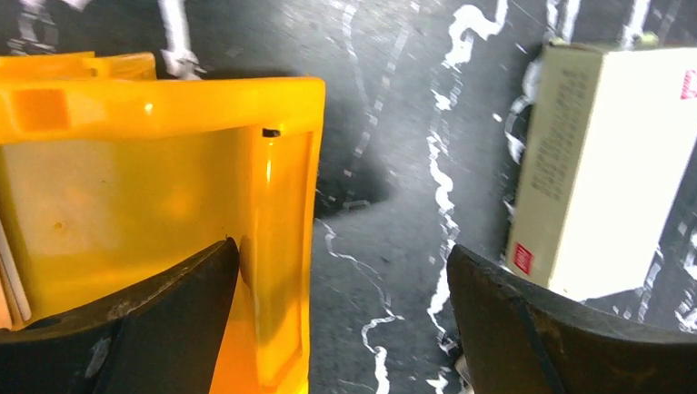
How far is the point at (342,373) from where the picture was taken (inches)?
Approximately 8.4in
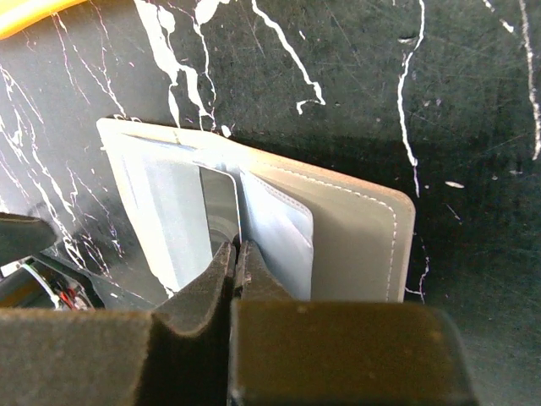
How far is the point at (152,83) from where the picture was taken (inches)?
Approximately 5.8in
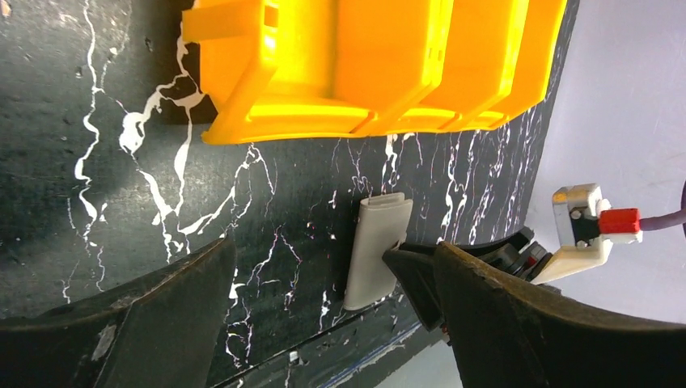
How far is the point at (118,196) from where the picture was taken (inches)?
Approximately 7.0in
